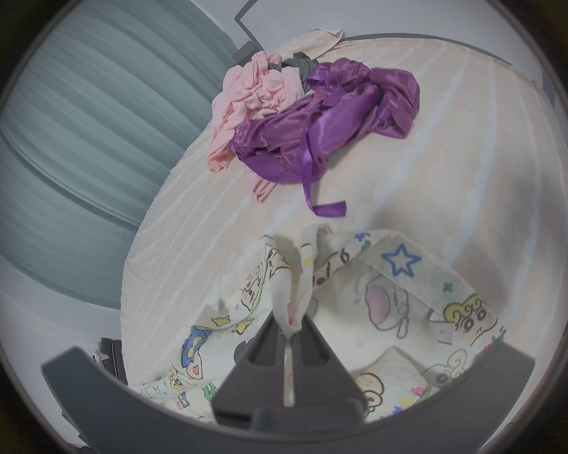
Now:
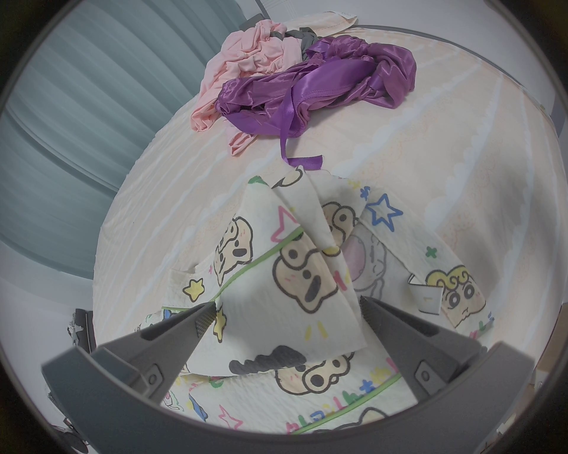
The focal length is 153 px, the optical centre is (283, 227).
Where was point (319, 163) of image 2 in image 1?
[344, 209]
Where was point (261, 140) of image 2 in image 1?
[283, 185]
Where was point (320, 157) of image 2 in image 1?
[344, 203]
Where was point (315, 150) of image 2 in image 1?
[337, 195]
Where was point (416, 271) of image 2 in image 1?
[434, 306]
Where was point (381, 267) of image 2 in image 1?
[404, 308]
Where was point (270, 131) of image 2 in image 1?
[292, 179]
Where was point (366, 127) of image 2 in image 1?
[381, 165]
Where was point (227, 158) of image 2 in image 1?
[252, 204]
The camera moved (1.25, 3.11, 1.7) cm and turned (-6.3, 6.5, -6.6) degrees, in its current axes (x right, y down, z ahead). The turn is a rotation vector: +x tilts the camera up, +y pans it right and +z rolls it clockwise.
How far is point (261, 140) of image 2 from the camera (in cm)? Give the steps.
Match in image 1: (283, 185)
Lens distortion: too large to triangulate
Depth ≈ 17.7 cm
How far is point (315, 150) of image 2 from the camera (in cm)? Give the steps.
Match in image 1: (337, 195)
Lens distortion: too large to triangulate
Depth ≈ 13.9 cm
